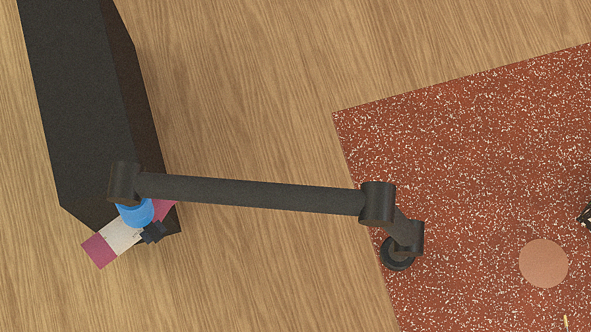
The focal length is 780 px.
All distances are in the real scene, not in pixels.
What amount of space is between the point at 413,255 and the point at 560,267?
1.185 feet

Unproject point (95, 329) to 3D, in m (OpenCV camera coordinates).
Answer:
(-0.601, 0.494, 2.346)

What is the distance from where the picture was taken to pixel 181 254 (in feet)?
7.898

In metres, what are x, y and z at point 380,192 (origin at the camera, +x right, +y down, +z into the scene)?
(0.127, 0.040, 1.160)

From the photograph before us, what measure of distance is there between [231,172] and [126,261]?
428 mm

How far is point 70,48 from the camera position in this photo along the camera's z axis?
1.918 metres

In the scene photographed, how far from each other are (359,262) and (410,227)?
43.22 inches

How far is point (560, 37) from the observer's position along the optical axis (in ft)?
8.545

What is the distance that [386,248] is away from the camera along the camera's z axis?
155.5 cm

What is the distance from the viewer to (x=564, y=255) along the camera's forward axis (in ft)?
5.191

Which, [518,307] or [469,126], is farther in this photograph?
[469,126]

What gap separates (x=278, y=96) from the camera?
2548 millimetres

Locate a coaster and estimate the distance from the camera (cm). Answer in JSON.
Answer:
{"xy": [543, 263], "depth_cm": 157.7}

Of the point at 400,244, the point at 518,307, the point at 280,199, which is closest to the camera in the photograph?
the point at 280,199

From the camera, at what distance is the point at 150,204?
1.352m

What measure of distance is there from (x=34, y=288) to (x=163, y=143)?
59.5 cm

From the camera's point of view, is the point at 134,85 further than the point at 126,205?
Yes

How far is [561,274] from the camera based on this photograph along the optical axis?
1.572m
